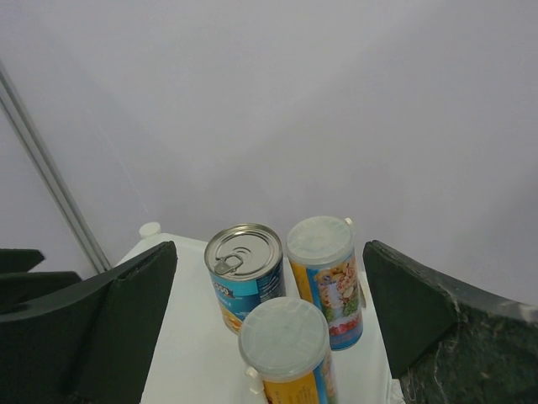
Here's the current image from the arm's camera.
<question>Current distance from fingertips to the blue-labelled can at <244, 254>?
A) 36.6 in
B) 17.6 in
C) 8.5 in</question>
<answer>C</answer>
